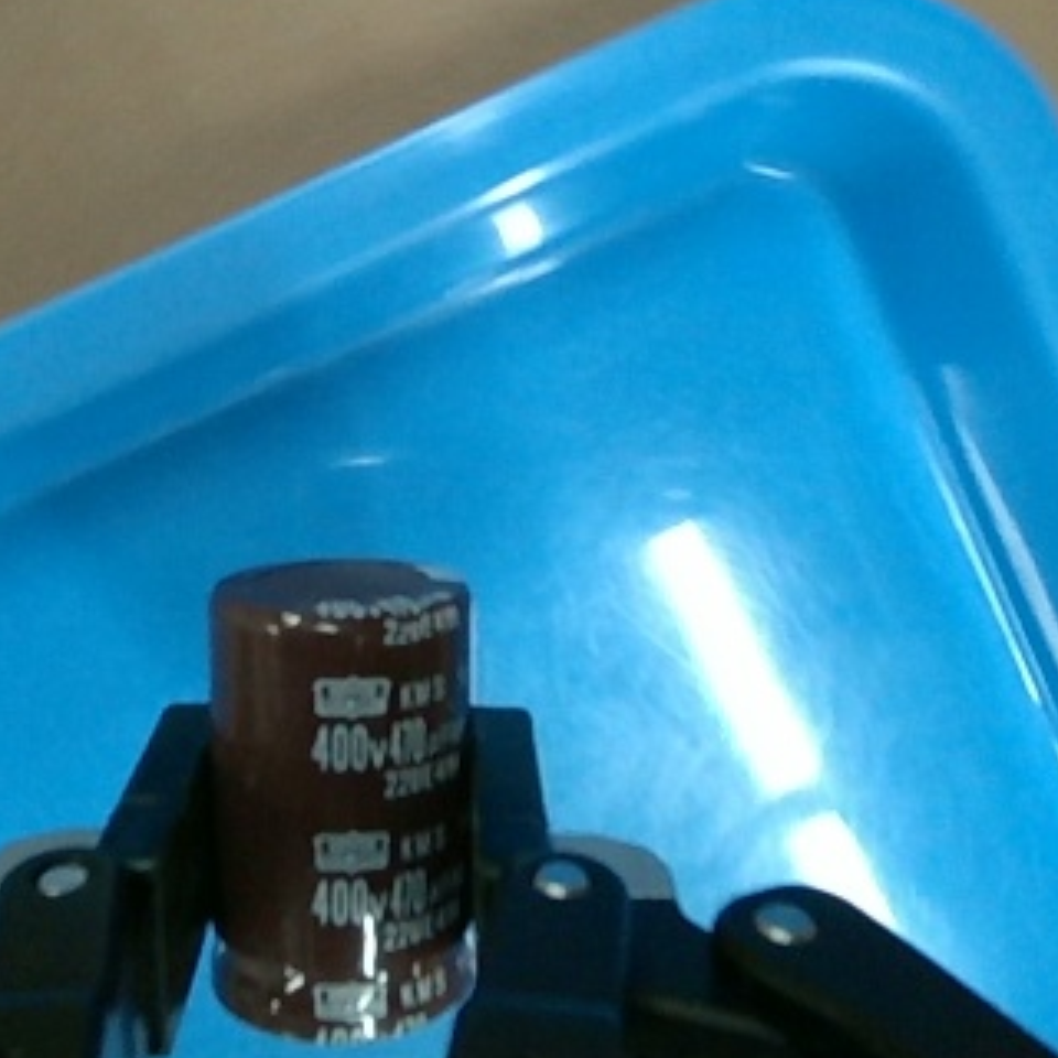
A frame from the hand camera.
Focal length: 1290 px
Q1. How long is the small brown cylindrical electrolytic capacitor, measured along its longest visible side? In mm, please.
A1. 49 mm

Q2. Do you know how wide the small brown cylindrical electrolytic capacitor is? In mm, please.
A2. 27 mm

Q3. How far is the small brown cylindrical electrolytic capacitor from me, looking through this camera? In mm, please.
A3. 130 mm

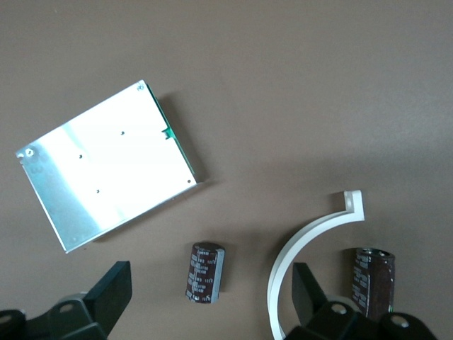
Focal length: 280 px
Q4. How long is the brown cylindrical capacitor near x=208, y=255, measured along its longest visible side? In mm, please.
A4. 51 mm

Q5. Do you know how wide the brown cylindrical capacitor near x=208, y=255 is? In mm, please.
A5. 28 mm

Q6. How far is the white curved bracket from me, looking through this camera? In mm, please.
A6. 227 mm

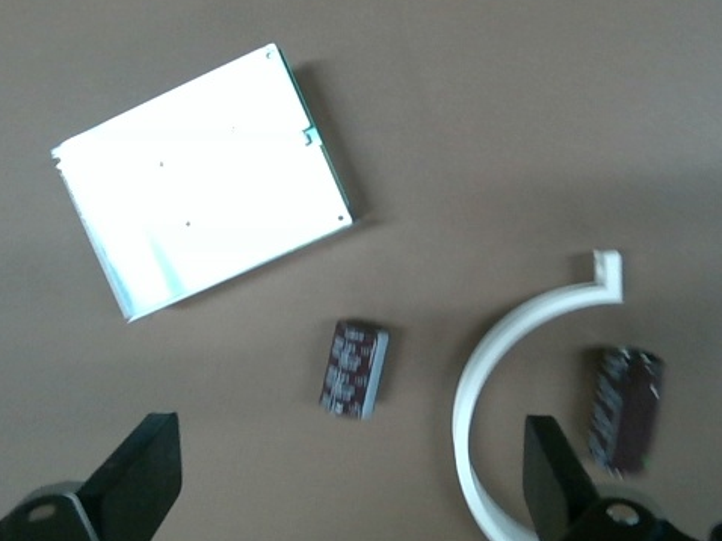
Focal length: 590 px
Q7. How far is the small brown cylindrical electrolytic capacitor near x=630, y=370 from me, looking through this camera? In mm, please.
A7. 300 mm

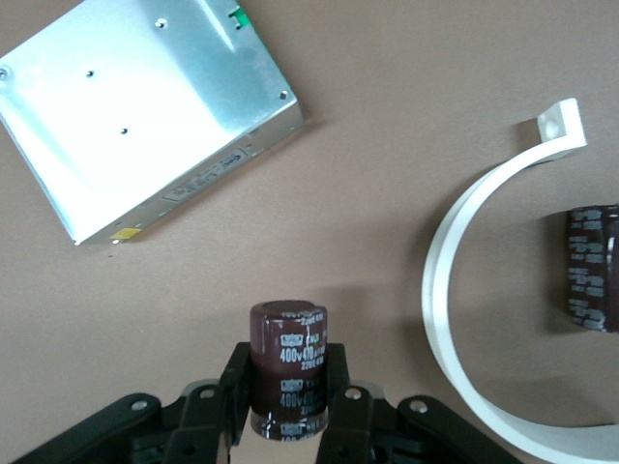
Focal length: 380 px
Q8. How far is the white curved bracket from me, looking through this camera? In mm, please.
A8. 189 mm

